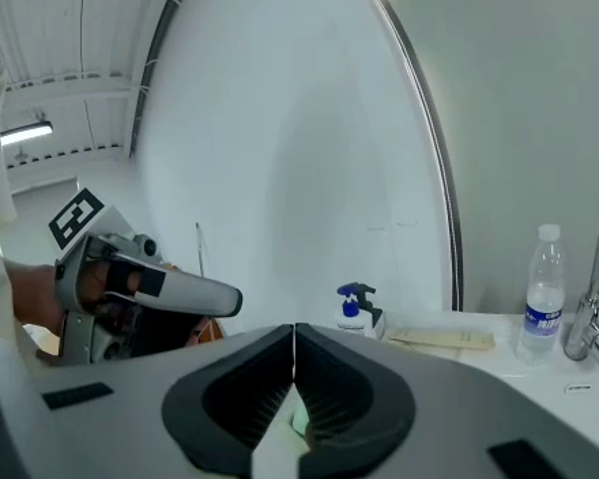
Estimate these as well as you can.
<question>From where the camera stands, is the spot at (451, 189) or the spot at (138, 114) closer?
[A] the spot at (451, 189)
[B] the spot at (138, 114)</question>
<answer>A</answer>
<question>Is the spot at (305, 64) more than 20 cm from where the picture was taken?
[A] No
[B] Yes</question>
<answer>B</answer>
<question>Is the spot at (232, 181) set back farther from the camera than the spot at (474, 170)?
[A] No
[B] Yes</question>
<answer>B</answer>
